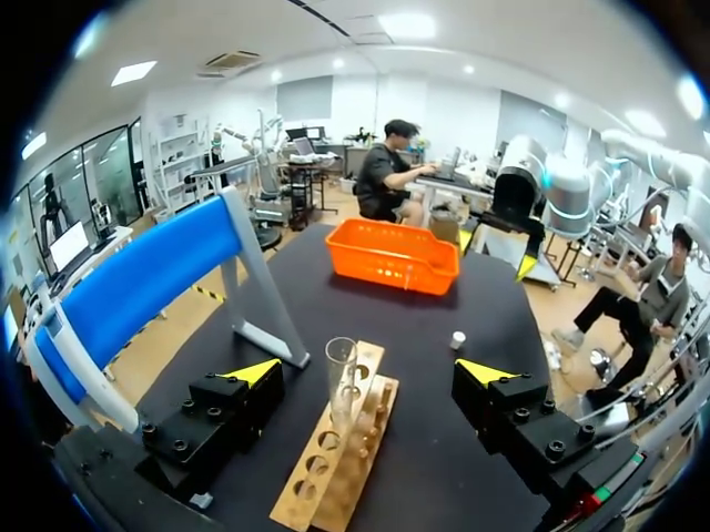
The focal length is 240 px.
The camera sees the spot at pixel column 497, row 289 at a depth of 0.538 m.
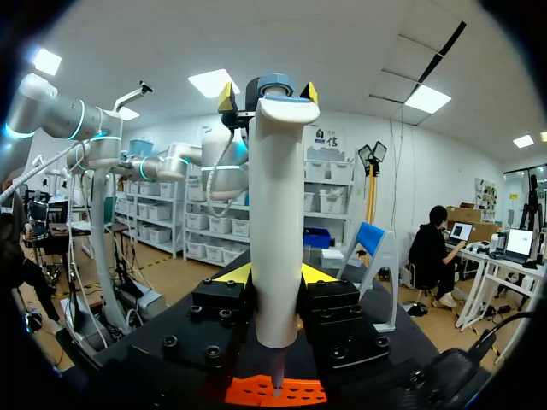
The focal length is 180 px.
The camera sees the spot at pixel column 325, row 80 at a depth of 1.895 m.
